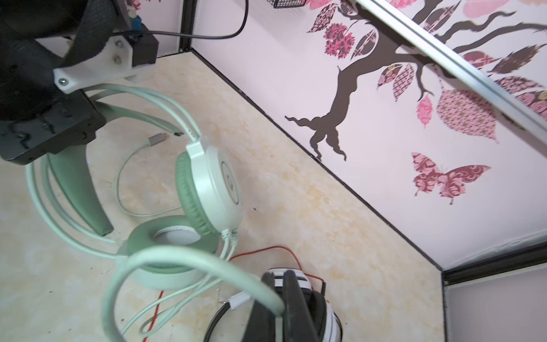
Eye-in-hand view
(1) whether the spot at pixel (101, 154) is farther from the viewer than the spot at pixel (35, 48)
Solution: yes
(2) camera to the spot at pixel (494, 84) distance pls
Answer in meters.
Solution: 0.421 meters
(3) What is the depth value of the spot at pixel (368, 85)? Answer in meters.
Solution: 0.583 meters
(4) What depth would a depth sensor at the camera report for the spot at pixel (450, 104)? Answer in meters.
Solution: 0.512 meters
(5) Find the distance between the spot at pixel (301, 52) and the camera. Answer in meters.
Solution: 0.627 meters
